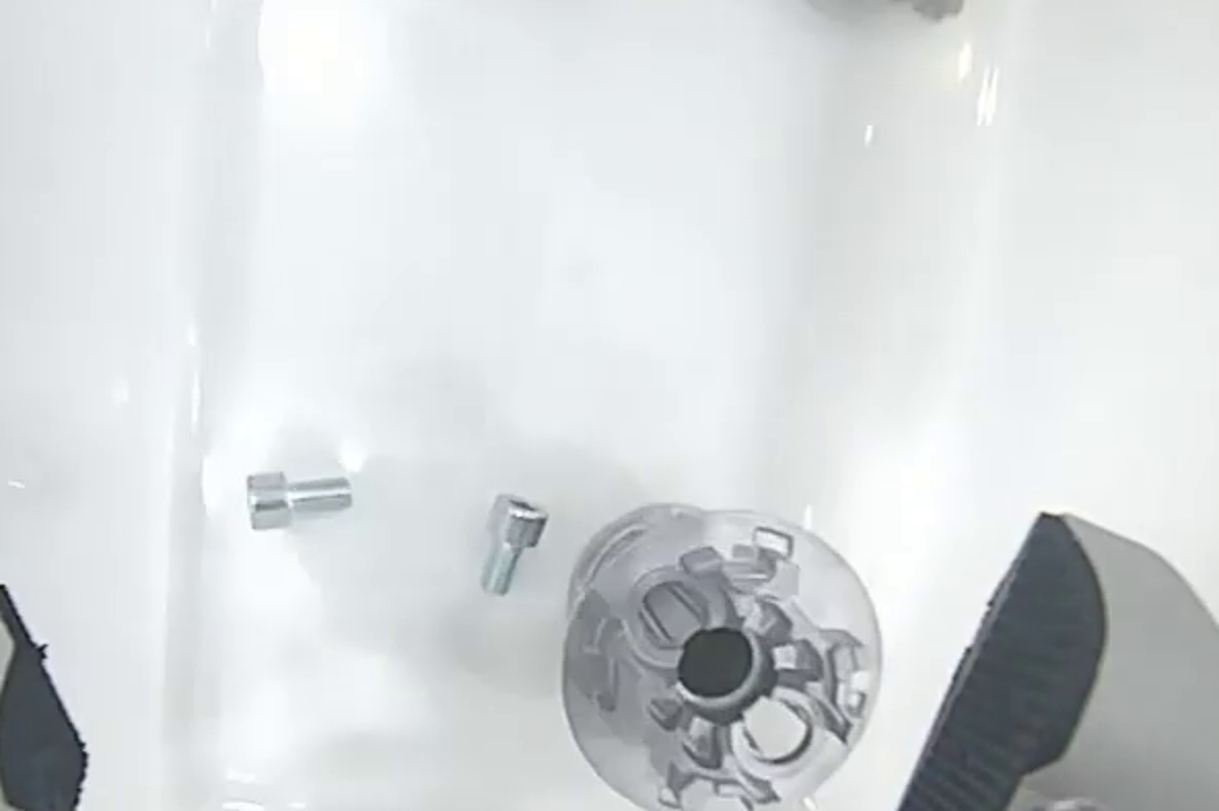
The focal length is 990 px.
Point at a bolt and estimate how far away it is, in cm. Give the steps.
Pixel: (279, 499)
Edges: (248, 501), (351, 501)
Size in pixels = 351 - 248 = 103 px
True size: about 2.3 cm
Distance = focal length * true size / size in pixels = 990 * 2.3 / 103 = 22.1 cm
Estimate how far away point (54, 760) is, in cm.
9.6
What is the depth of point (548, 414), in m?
0.23
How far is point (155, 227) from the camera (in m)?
0.21
